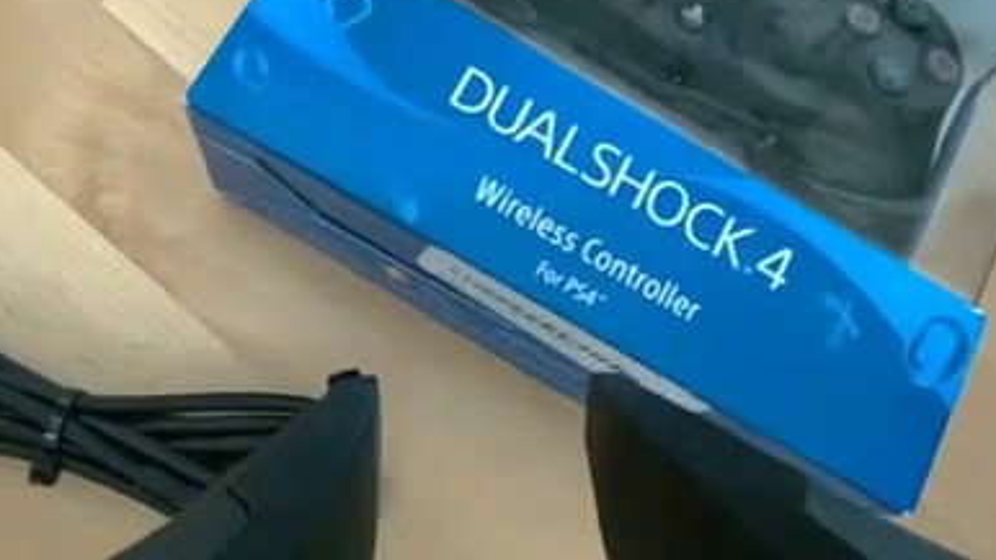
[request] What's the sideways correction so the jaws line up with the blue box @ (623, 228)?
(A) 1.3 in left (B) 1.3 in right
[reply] B
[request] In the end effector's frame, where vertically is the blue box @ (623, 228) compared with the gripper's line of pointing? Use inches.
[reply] 0.2 in up
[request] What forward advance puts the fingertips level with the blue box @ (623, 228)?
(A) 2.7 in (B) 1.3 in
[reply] A
